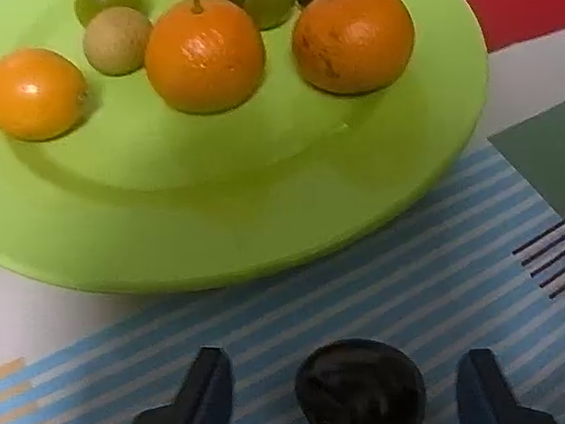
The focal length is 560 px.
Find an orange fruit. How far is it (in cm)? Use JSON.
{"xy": [352, 40], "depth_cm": 16.5}
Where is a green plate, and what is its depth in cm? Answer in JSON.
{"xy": [151, 199], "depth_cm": 15.7}
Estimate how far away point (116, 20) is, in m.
0.178
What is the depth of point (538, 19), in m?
0.240
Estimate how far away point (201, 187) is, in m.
0.164
